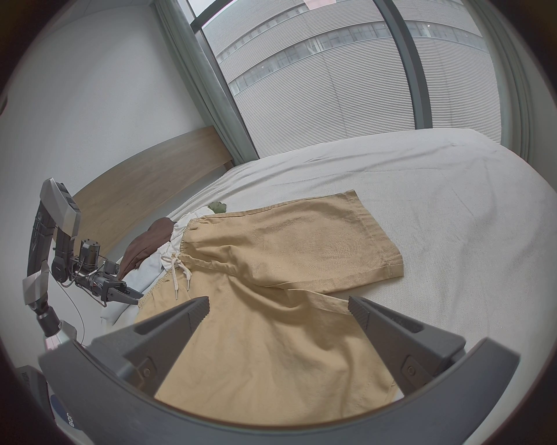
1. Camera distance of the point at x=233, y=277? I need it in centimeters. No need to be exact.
24 cm
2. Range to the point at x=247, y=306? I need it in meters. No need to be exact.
0.20 m
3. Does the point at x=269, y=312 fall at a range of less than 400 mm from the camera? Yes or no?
yes
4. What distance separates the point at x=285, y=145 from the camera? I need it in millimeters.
1199 mm
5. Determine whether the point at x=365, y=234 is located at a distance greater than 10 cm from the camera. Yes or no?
yes
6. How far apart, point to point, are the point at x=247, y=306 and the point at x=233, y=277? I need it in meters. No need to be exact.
0.06 m
